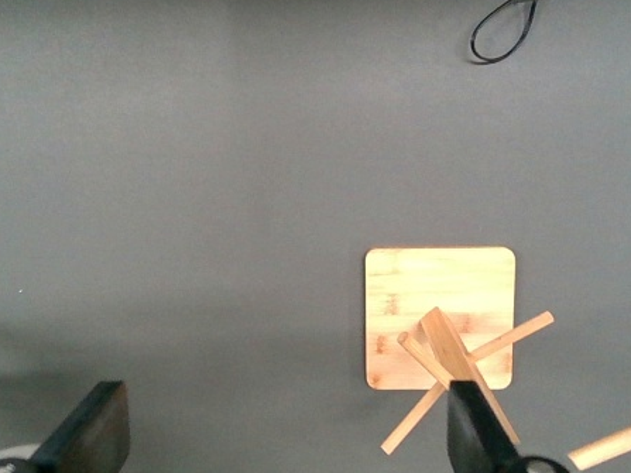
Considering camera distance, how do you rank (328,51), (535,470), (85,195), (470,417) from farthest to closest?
(85,195), (328,51), (470,417), (535,470)

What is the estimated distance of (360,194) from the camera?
0.589 meters

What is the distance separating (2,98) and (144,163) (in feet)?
0.571

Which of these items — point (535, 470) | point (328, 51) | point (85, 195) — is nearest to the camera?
point (535, 470)

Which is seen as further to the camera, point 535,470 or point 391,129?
point 391,129

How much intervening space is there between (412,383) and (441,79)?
331 mm

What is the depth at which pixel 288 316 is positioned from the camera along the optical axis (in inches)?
24.33

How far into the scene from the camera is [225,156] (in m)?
0.588

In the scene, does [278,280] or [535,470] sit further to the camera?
[278,280]

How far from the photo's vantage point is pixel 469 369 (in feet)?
1.453

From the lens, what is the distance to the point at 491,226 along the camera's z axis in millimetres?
588

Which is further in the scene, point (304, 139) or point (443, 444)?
point (443, 444)

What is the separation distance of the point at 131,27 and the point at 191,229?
22.5 centimetres

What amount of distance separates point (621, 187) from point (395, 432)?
353 millimetres

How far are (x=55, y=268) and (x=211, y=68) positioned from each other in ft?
0.947

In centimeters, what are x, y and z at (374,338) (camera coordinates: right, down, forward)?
(6.5, 11.1, 60.7)

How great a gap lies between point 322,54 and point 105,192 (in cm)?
28.3

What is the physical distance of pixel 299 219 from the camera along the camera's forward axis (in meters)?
0.597

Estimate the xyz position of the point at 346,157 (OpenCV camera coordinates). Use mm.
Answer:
(33, -85, 582)

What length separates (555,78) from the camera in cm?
55.7

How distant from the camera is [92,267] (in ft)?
2.032

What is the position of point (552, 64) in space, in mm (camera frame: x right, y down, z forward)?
(245, -178, 554)

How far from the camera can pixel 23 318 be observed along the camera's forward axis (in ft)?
2.082
